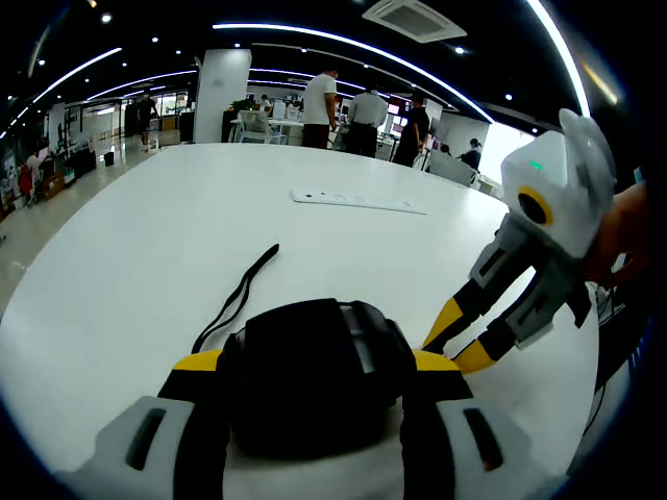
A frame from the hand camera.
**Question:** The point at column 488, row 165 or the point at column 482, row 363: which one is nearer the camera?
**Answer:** the point at column 482, row 363

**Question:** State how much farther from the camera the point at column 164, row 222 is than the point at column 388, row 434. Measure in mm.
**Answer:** 133 mm

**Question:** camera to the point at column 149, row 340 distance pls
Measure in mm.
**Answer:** 116 mm

